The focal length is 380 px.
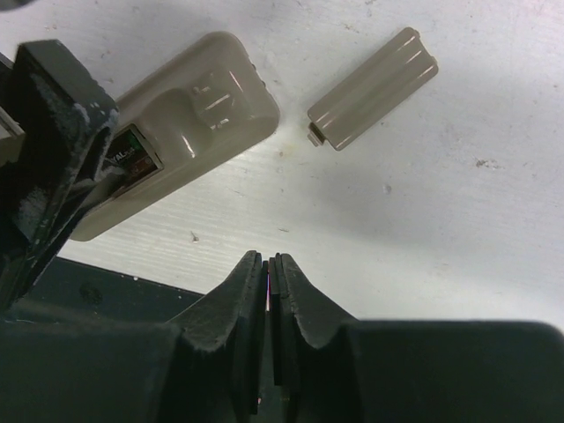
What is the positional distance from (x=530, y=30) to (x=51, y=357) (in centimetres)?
19.4

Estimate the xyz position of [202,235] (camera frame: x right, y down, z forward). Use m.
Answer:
(-0.045, 0.013, 0.213)

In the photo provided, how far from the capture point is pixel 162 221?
0.691 feet

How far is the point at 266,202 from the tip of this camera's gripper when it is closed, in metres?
0.056

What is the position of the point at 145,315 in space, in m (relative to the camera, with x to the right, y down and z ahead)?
(-0.087, 0.066, 0.242)

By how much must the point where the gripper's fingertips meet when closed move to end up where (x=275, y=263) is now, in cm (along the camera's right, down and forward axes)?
(0.3, 0.1, -1.1)

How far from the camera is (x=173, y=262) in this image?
0.729 feet

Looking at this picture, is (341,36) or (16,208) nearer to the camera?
(16,208)

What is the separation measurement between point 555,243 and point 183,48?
8.12 inches

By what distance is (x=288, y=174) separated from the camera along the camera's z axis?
19.3 centimetres

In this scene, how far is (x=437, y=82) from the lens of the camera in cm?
16.8

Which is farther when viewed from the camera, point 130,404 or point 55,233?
point 55,233

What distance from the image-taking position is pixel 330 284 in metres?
0.219

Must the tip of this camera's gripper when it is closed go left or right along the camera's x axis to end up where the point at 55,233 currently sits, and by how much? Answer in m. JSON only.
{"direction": "left", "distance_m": 0.075}

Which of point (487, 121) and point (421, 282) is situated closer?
point (487, 121)

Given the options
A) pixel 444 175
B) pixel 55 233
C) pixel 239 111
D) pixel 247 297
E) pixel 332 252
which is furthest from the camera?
pixel 332 252

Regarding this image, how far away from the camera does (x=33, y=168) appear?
0.288 ft

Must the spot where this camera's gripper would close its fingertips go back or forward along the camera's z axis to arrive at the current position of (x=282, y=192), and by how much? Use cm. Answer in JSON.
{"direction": "forward", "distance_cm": 4.8}

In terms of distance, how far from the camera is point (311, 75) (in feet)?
0.561

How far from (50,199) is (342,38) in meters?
0.130

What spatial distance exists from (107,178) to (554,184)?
8.15 inches

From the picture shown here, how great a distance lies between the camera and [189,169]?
0.174m

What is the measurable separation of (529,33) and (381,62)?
0.197 ft

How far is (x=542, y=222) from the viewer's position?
0.192m

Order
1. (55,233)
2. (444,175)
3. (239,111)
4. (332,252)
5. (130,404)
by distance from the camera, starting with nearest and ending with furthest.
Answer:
(130,404)
(55,233)
(239,111)
(444,175)
(332,252)

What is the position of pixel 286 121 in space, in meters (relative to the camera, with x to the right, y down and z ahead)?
(0.002, -0.043, 0.181)

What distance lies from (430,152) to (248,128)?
8.7 cm
